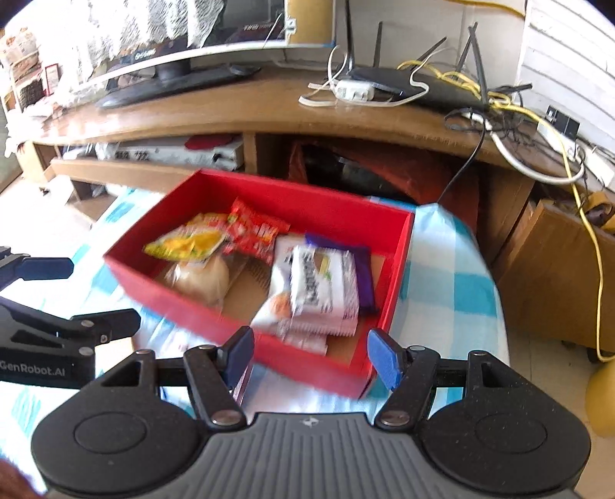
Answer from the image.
Of the pair the spot at column 126, row 193 and the spot at column 465, row 267, the one farther out is the spot at column 126, row 193.
In this image, the depth of the spot at column 143, row 134 is roughly 13.4 in.
From the lens, the spot at column 317, row 217 is about 12.9 in away.
The 3D distance between the spot at column 317, row 217 and the spot at column 323, row 32 comes to 13.8 in.
Looking through the camera, the spot at column 378, row 385 is about 8.9 in away.
The extra depth of the spot at column 323, row 32 over the spot at column 435, row 343 is 4.7 in.
